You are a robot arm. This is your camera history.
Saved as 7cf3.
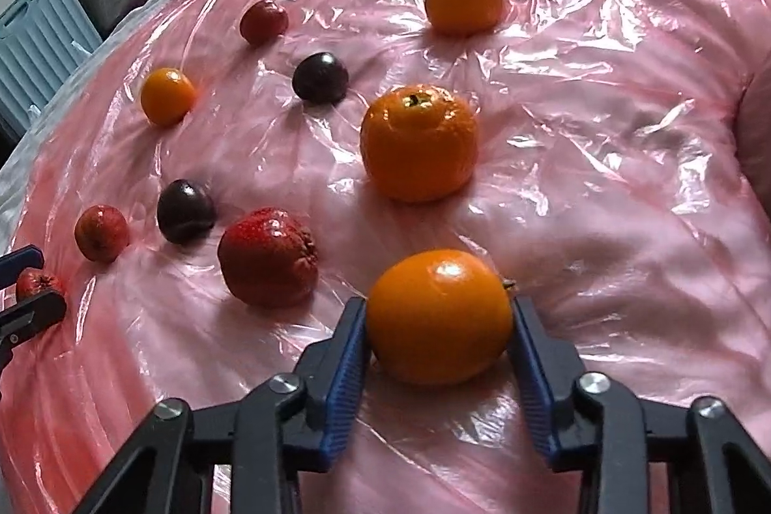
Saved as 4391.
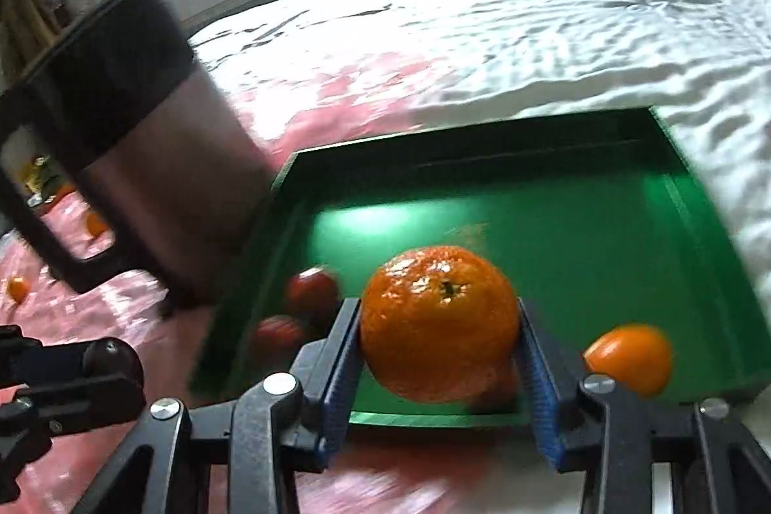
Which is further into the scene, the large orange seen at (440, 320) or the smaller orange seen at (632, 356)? smaller orange
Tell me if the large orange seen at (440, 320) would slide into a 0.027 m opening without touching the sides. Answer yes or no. no
